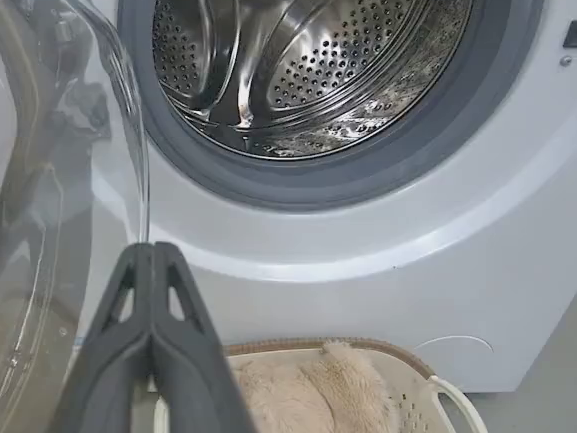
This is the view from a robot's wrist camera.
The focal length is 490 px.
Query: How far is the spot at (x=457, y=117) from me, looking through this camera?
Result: 48.4 centimeters.
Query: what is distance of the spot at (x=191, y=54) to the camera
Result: 76.0 centimeters.
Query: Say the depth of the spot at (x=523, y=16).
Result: 43.6 centimeters from the camera.
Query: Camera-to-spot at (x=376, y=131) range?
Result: Maybe 54.2 centimeters.
